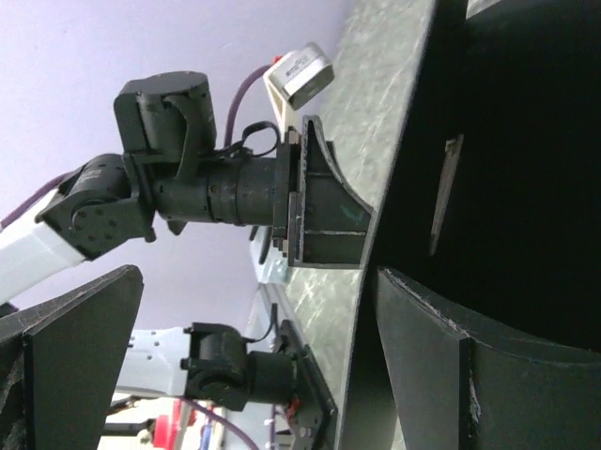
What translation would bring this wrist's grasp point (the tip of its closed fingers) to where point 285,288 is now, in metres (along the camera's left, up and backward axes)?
(0.010, -0.086, -0.525)

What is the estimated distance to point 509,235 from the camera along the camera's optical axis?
9.63 inches

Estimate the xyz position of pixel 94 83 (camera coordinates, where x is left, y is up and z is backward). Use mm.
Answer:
(326, 223, -618)

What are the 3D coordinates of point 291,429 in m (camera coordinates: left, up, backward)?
(0.012, -0.253, -0.503)

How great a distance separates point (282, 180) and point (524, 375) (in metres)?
0.243

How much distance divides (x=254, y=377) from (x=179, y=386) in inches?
3.49

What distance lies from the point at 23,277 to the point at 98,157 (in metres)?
0.124

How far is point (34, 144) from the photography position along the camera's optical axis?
24.43 inches

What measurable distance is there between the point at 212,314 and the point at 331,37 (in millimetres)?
555

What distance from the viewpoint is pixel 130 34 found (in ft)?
2.001

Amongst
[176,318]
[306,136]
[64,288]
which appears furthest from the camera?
[176,318]

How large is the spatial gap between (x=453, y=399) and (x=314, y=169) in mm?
205

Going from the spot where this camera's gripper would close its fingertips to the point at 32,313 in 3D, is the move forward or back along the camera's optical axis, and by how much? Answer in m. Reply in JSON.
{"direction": "back", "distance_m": 0.056}

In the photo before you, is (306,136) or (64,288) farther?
(64,288)

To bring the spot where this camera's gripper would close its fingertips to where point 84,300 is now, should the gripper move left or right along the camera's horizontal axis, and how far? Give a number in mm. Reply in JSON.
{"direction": "left", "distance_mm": 41}

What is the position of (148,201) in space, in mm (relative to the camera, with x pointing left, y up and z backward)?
(122, 19, -320)

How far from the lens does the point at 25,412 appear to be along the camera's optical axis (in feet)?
0.254

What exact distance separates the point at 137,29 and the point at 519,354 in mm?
695

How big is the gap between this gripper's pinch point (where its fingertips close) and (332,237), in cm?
13.7

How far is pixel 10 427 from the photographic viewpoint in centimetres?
7.3

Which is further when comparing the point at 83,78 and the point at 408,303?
the point at 83,78

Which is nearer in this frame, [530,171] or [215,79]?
[530,171]

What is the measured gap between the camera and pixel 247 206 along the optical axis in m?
0.315

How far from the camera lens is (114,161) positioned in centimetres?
33.8

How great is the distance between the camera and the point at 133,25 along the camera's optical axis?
0.607 metres

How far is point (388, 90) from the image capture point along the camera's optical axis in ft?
1.543

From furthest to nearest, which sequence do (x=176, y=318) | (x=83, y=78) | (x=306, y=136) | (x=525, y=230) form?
(x=176, y=318)
(x=83, y=78)
(x=306, y=136)
(x=525, y=230)
